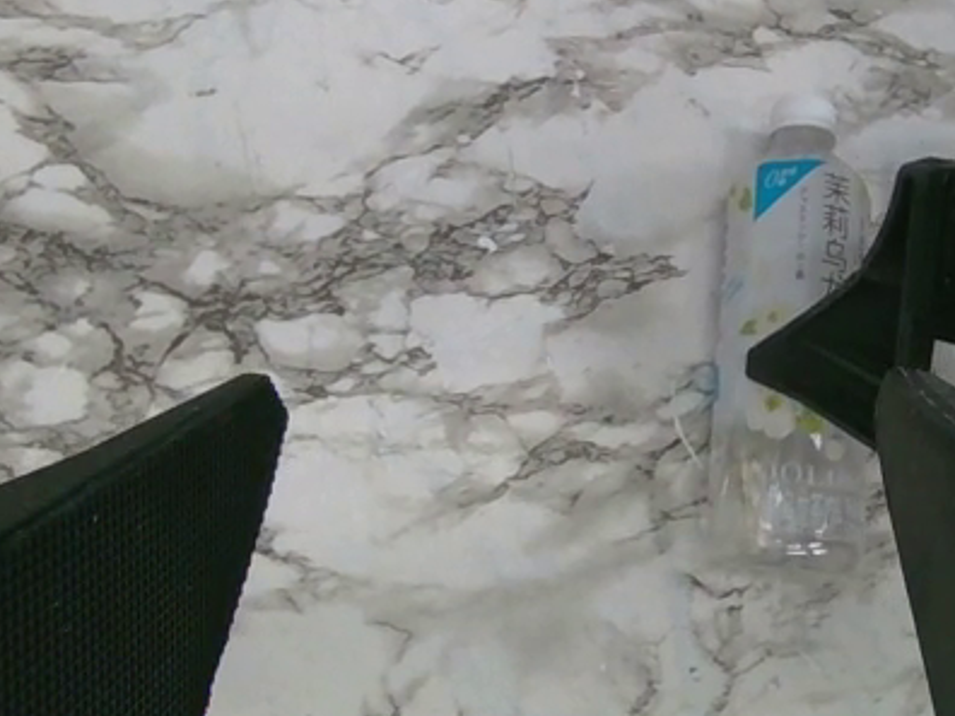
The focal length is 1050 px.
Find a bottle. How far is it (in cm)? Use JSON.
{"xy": [792, 468], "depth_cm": 40.5}
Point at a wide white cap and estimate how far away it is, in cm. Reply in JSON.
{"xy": [806, 107], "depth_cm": 47.7}
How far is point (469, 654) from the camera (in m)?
0.399
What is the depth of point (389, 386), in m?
0.414
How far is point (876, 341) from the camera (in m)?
0.367
